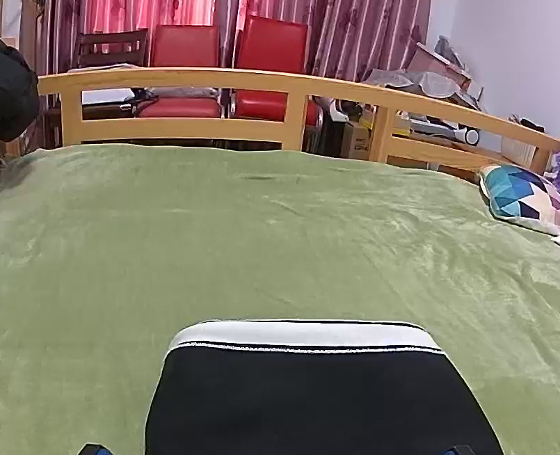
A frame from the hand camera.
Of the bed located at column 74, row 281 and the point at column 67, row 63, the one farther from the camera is the point at column 67, row 63.
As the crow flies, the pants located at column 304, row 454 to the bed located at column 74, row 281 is 44.3 cm.
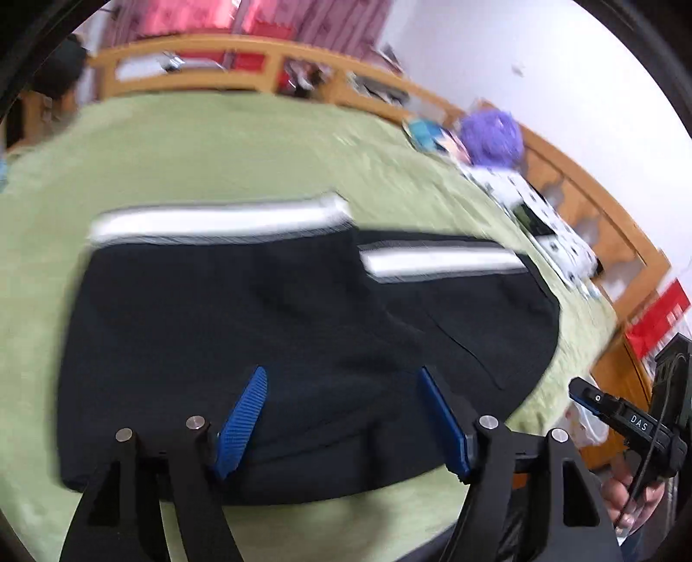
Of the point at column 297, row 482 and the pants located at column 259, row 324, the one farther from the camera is the pants located at column 259, row 324.
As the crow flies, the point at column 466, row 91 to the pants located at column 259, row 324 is 185.8 cm.
